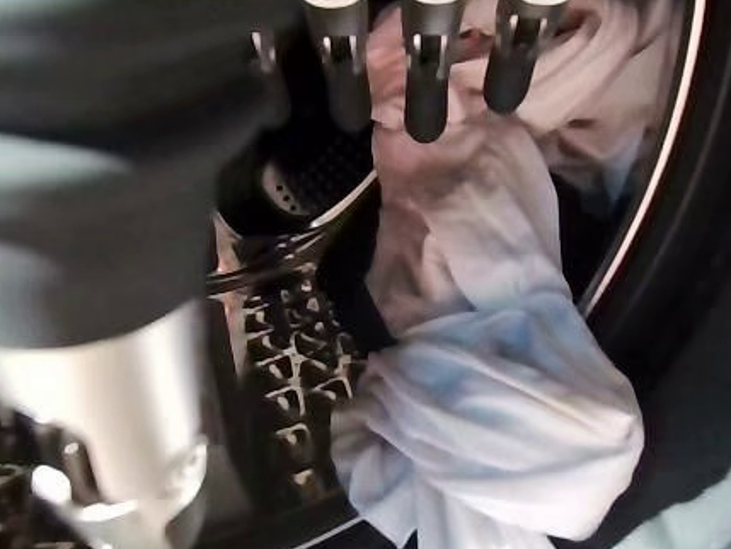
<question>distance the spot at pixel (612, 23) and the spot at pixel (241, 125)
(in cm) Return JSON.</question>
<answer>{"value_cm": 22.2}</answer>
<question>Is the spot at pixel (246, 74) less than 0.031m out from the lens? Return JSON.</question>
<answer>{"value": false}</answer>
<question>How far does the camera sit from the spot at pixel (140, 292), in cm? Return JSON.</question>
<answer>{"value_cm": 6.4}</answer>
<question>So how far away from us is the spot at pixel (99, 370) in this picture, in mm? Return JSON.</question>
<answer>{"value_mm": 67}</answer>
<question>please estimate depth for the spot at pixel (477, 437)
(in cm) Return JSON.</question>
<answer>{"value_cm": 18.9}</answer>
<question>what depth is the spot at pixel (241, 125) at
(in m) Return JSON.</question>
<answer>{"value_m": 0.061}</answer>
